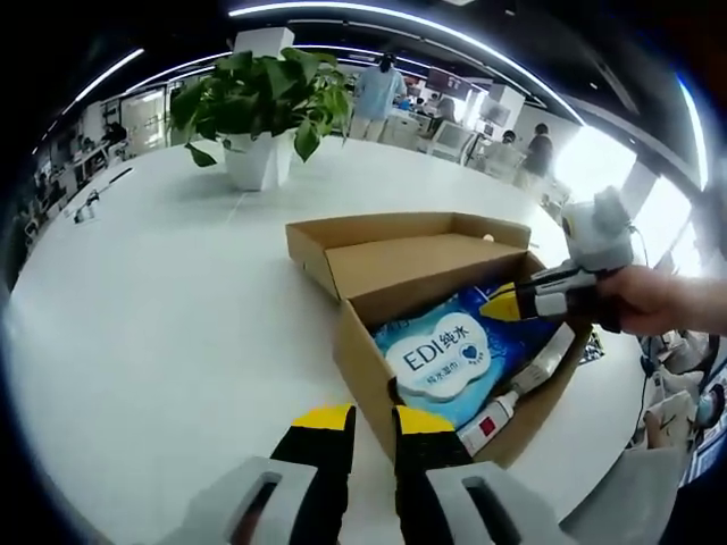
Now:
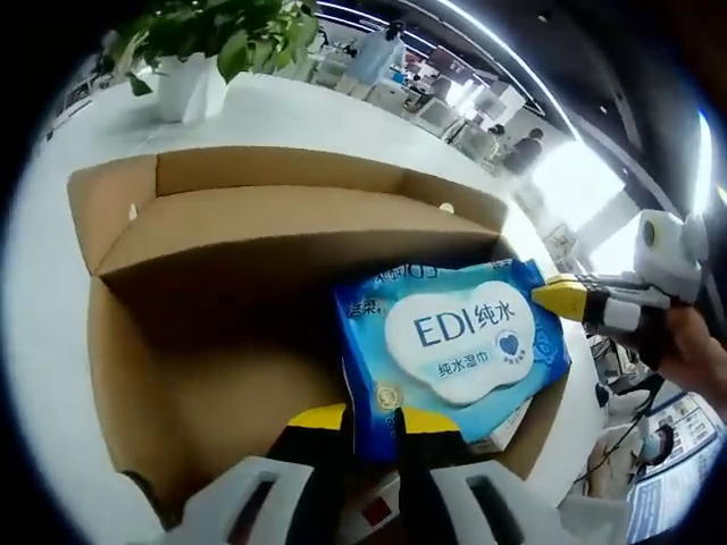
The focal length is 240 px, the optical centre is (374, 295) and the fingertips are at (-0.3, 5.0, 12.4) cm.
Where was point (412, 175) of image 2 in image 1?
[458, 217]
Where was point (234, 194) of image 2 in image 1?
[345, 255]
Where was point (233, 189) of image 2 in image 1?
[340, 248]
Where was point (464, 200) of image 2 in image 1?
[497, 229]
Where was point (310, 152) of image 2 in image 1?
[388, 214]
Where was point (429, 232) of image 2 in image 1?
[479, 263]
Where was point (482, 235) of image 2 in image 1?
[515, 255]
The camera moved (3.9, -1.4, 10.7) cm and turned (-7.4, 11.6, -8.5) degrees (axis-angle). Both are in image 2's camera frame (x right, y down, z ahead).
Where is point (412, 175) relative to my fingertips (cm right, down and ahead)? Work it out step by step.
Same point in image 1: (458, 217)
Lens distortion: too large to triangulate
Estimated depth ≈ 28.5 cm
Right of the camera ≈ 5.0 cm
Down from the camera ≈ -15.9 cm
Offset = (right, down, depth) - fingertips = (5.0, -15.9, 28.5) - (-0.3, 5.0, 12.4) = (5.3, -20.9, 16.1) cm
Between the fingers? no
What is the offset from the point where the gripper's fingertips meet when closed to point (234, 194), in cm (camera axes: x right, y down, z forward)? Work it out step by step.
Same point in image 1: (345, 255)
Lens distortion: too large to triangulate
Estimated depth ≈ 14.4 cm
Right of the camera ≈ -10.4 cm
Down from the camera ≈ -7.5 cm
Offset = (right, down, depth) - fingertips = (-10.4, -7.5, 14.4) - (-0.3, 5.0, 12.4) = (-10.1, -12.5, 2.0) cm
Between the fingers? no
